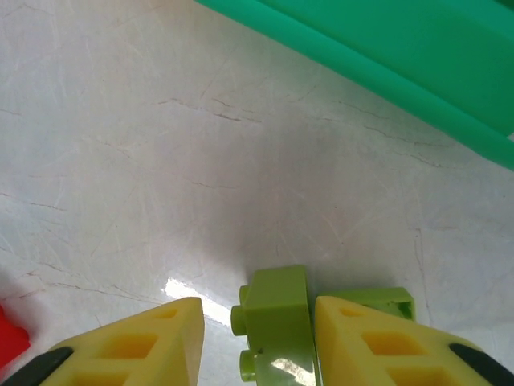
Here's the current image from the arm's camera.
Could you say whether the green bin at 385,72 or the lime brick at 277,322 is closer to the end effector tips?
the lime brick

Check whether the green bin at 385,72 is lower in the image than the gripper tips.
no

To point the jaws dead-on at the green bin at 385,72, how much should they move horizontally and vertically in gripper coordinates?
3.2 cm right, 6.5 cm up

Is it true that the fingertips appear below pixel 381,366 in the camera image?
no

